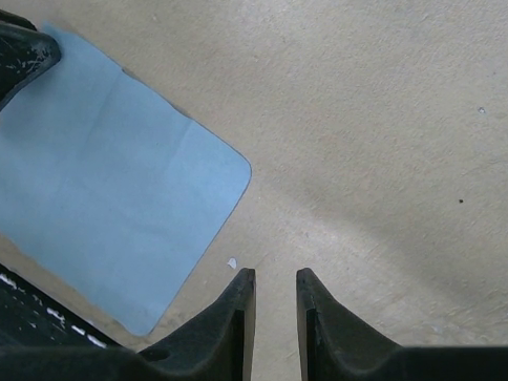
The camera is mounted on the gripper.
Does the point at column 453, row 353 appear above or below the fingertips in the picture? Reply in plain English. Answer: In the picture, the point at column 453, row 353 is below the fingertips.
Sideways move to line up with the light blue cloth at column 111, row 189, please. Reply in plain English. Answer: Probably 9.1cm to the left.
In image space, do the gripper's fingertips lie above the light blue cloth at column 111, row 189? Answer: No.
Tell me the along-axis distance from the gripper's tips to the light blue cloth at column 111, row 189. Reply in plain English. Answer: Approximately 8.0cm.
